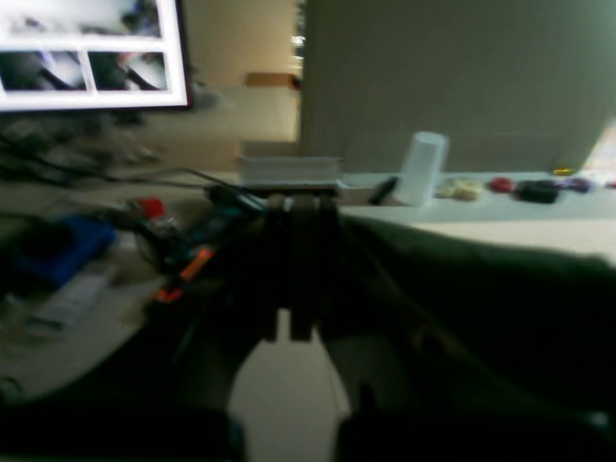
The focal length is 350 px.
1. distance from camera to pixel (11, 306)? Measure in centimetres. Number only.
44.8
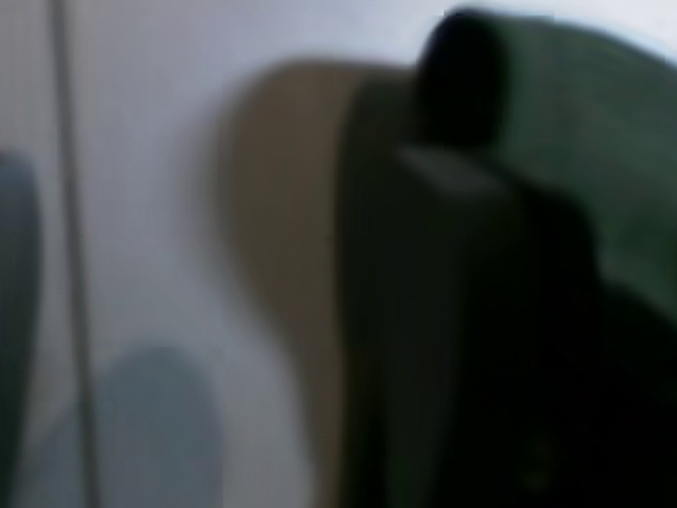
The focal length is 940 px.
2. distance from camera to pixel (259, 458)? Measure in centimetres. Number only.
13.7
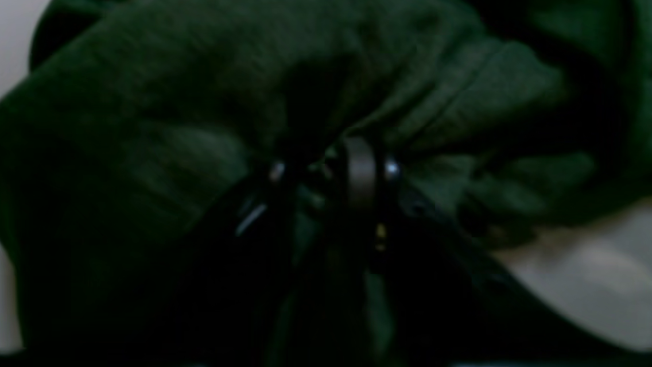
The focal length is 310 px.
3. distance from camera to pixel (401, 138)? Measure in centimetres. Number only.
11.1
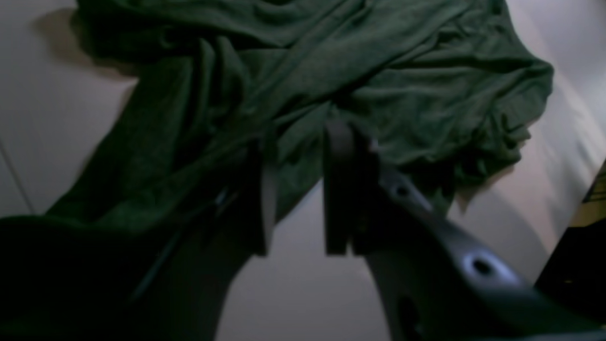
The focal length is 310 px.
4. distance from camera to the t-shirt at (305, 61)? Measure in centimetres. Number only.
25.6
